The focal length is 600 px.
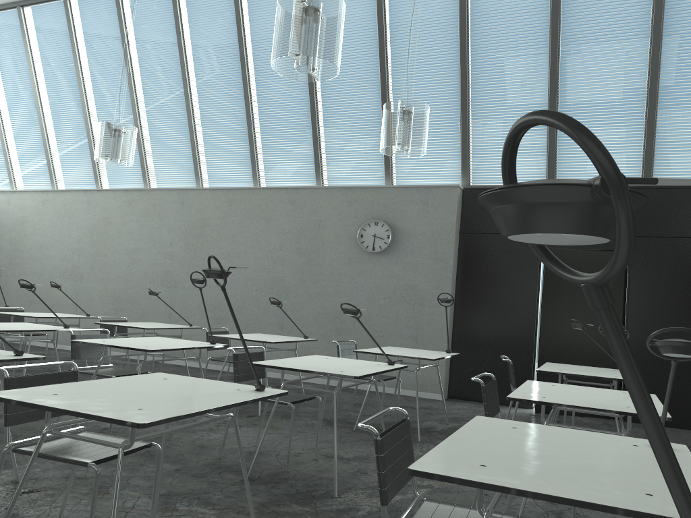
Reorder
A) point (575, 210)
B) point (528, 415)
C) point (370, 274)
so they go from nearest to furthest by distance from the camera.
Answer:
point (575, 210)
point (528, 415)
point (370, 274)

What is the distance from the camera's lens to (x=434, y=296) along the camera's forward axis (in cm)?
706

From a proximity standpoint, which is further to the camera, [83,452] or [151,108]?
[151,108]

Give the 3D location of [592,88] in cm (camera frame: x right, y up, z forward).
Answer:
(269, 186, 654)

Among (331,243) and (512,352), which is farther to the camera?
(331,243)

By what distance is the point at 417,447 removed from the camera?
4520mm

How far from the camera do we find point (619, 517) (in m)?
3.25

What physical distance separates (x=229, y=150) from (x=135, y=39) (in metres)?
2.19

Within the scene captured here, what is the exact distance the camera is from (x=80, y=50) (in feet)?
30.1

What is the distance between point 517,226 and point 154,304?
8771mm

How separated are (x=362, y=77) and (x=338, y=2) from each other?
4.54 m

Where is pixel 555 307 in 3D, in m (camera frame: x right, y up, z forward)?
(2.29, -0.53, 6.55)

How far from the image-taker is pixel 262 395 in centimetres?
239

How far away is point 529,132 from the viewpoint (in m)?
6.89

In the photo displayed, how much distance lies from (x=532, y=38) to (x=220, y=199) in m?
4.53

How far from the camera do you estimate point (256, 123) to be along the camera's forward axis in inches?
326

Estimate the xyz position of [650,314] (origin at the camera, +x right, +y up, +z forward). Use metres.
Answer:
(3.24, -0.59, 6.35)

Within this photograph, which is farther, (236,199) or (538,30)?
(236,199)

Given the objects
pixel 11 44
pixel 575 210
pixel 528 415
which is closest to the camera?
pixel 575 210

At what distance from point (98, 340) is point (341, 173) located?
4.42 metres

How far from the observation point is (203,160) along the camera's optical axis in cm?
877

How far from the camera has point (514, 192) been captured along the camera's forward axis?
0.41 metres

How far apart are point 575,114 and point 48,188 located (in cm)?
833
